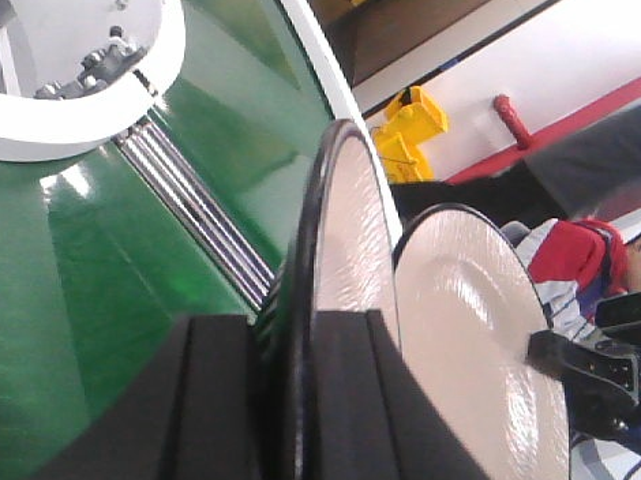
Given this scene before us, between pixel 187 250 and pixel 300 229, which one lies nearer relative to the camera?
pixel 300 229

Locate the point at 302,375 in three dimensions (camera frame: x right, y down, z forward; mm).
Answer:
(-3, 18, 93)

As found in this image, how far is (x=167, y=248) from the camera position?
0.648 m

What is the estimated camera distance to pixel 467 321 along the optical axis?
13.75 inches

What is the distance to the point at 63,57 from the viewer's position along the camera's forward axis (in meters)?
0.827

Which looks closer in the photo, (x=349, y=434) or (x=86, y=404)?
(x=349, y=434)

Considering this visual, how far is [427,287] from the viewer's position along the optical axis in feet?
1.053

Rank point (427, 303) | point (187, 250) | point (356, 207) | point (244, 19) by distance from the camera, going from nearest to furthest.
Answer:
point (356, 207)
point (427, 303)
point (187, 250)
point (244, 19)

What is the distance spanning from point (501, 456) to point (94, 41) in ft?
2.276

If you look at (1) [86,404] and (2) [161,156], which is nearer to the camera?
(1) [86,404]

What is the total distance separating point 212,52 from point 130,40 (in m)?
0.199

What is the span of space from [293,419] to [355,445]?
10 mm

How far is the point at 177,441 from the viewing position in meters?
0.083

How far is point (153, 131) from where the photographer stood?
0.720 m

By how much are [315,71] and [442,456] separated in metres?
1.267

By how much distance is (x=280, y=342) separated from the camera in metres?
0.101

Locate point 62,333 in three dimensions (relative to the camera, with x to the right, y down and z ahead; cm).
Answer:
(-19.0, 6.9, 49.0)

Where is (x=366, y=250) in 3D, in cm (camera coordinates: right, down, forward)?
(1.4, 0.3, 21.1)

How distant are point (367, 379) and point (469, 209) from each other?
255mm

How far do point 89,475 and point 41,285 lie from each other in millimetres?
455

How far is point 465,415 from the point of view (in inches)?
13.45

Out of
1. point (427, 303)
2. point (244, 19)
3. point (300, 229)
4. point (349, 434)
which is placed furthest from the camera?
point (244, 19)

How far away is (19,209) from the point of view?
1.647 feet
